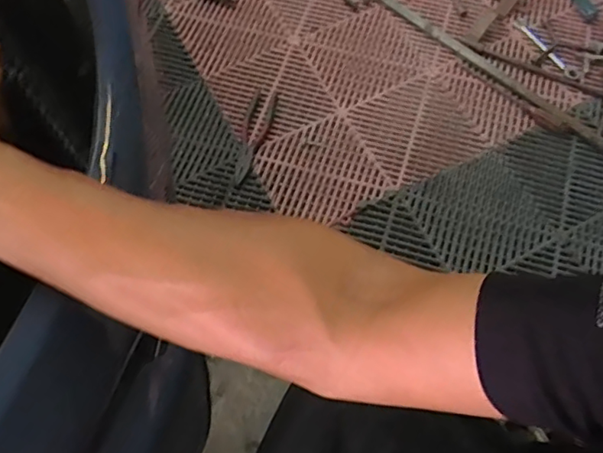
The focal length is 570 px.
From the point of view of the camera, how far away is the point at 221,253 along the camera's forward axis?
0.31 metres

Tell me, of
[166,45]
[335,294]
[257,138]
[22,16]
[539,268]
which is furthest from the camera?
[166,45]

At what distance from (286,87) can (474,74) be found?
369 millimetres

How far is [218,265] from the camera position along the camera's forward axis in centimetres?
30.5

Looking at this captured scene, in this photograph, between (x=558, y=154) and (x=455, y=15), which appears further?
(x=455, y=15)

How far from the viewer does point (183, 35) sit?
117.2cm

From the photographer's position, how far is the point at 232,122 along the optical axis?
1068mm

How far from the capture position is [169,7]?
1202 mm

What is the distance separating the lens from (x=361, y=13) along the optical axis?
1181 millimetres

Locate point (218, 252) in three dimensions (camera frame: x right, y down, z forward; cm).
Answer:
(-4.5, 1.4, 31.1)

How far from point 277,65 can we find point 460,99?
0.37 meters

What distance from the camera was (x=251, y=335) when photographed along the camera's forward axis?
0.991 feet

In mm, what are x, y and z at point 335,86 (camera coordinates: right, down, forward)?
(67, -273, 1098)

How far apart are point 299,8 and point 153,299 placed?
1020 mm

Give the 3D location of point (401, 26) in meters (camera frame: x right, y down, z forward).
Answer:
(0.207, -0.414, 1.161)

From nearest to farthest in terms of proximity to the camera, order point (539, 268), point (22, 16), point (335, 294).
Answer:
1. point (335, 294)
2. point (22, 16)
3. point (539, 268)

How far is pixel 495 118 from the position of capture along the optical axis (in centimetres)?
105.2

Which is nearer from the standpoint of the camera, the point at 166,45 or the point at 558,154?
the point at 558,154

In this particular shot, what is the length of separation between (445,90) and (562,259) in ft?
1.27

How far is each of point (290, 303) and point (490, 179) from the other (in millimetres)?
797

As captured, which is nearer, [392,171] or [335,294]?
[335,294]

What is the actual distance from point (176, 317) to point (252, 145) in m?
0.76

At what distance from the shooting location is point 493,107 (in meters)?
1.06
